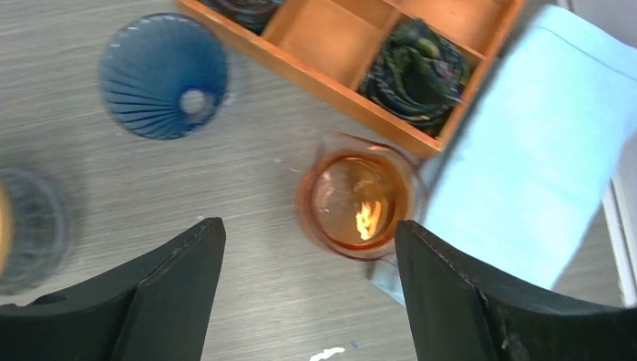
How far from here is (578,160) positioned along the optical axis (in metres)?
0.32

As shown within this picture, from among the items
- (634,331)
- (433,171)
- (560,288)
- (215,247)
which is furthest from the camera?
(560,288)

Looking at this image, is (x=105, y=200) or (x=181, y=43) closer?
(x=181, y=43)

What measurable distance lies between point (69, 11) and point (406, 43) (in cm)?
31.4

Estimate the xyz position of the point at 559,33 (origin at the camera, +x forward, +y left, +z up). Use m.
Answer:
(0.315, -0.193, 0.118)

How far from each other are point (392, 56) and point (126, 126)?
0.686 ft

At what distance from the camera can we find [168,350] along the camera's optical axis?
94 millimetres

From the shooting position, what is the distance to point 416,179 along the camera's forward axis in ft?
1.14

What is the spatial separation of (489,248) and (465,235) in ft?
0.07

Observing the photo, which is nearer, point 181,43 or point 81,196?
point 181,43

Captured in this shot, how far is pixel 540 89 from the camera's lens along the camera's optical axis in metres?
0.32

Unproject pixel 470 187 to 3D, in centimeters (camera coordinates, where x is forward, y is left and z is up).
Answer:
(31.0, -12.0, -0.5)

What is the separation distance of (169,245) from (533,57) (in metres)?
0.32

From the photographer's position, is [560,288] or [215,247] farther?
[560,288]

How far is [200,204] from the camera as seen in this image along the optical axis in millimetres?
357

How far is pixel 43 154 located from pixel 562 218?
1.492 ft

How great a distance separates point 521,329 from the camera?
6.1 centimetres

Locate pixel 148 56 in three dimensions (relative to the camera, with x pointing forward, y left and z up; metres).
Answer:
(0.307, 0.134, 0.097)

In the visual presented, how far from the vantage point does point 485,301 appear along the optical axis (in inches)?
2.92

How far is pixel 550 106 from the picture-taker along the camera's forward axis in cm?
31.9

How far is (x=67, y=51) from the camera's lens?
36.4 cm

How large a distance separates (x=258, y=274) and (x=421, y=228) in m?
0.25

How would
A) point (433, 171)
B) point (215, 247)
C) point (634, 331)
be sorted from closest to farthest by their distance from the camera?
point (634, 331)
point (215, 247)
point (433, 171)
